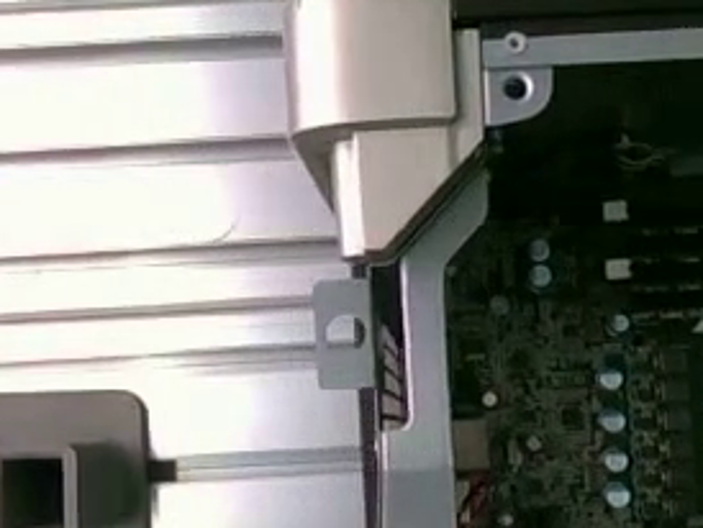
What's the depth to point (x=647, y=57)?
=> 21.8 cm
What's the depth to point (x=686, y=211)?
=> 35.8 cm
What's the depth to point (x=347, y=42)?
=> 22.4 cm
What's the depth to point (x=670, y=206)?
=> 35.8 cm
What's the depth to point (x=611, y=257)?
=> 35.5 cm
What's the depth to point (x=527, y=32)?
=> 22.1 cm
